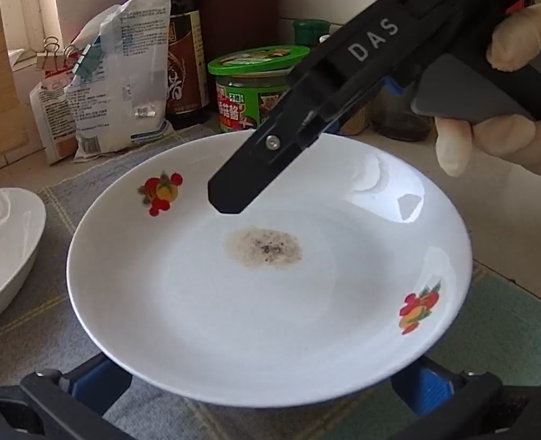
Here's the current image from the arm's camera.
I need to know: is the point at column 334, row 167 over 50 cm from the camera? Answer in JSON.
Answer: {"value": false}
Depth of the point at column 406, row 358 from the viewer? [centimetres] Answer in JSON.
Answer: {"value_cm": 11.2}
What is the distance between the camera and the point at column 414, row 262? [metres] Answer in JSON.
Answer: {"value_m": 0.164}
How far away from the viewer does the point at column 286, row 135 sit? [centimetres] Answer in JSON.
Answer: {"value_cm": 13.8}
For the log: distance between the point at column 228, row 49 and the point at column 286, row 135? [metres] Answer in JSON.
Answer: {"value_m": 0.344}
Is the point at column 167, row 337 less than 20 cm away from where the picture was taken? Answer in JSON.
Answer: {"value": true}
